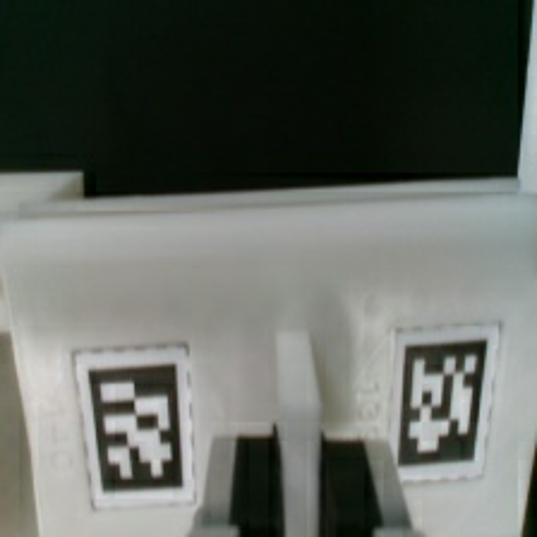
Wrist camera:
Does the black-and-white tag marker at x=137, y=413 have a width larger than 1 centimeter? Yes
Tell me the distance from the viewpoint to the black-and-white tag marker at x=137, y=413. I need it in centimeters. I'd say 11.9 centimeters.
